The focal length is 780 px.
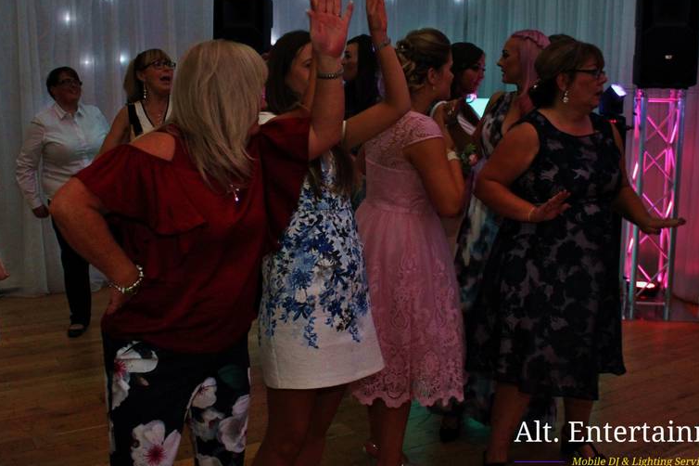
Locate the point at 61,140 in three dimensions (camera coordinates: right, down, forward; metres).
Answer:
(-1.58, -0.51, 4.24)

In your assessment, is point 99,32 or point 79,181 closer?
point 79,181

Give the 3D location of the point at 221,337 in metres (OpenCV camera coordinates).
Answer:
(-0.26, 0.21, 1.56)

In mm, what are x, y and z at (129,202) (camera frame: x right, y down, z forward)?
(-411, -56, 1444)

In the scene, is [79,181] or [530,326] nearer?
[79,181]

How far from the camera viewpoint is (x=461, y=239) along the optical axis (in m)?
2.93

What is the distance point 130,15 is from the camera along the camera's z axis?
535 centimetres

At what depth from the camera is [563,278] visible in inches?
95.1

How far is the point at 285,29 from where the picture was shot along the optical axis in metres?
6.08

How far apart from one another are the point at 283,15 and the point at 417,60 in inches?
155

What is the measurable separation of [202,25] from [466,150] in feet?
11.2

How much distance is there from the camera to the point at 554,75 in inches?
95.2

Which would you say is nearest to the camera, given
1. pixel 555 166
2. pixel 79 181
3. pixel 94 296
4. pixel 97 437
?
pixel 79 181

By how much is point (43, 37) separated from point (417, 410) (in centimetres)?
356

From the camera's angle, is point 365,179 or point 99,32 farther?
point 99,32

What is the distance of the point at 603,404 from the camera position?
3.30m

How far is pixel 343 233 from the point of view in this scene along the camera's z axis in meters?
1.89

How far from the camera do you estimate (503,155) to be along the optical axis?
2.41 meters

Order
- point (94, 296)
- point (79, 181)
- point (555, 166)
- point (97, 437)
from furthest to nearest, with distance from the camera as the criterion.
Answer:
1. point (94, 296)
2. point (97, 437)
3. point (555, 166)
4. point (79, 181)

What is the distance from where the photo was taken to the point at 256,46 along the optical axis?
200 inches

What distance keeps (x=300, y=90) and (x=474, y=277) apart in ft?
4.04

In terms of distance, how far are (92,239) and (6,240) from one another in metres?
4.11

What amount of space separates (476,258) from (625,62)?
129 inches
